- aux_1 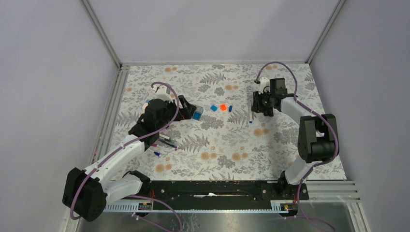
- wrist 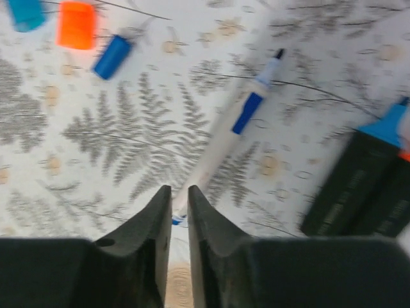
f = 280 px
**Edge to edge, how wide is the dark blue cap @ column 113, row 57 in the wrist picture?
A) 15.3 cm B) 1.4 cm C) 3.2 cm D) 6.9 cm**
B

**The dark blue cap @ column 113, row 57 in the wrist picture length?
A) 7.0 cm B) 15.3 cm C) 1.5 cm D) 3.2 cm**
D

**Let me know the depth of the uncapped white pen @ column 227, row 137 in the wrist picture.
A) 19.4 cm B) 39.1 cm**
A

